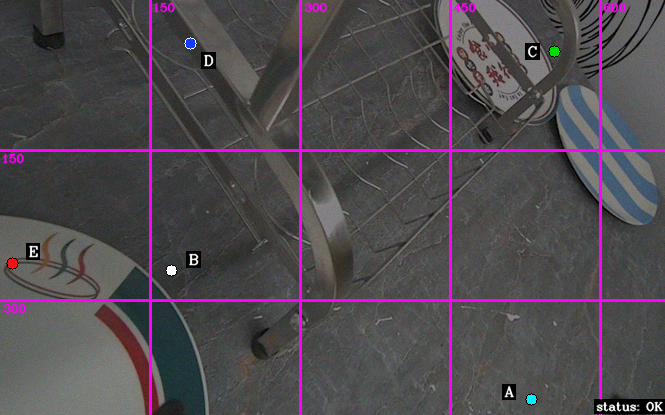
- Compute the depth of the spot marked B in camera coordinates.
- As far as I can tell, the spot marked B is 287 mm from the camera.
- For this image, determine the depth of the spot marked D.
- From the viewpoint of this photo, the spot marked D is 172 mm away.
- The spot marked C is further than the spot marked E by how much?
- The extra depth of the spot marked C over the spot marked E is 374 mm.
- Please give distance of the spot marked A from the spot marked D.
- In the real scene, the spot marked A and the spot marked D are separated by 357 mm, point to point.
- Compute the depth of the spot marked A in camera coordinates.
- The distance from the camera to the spot marked A is 363 mm.
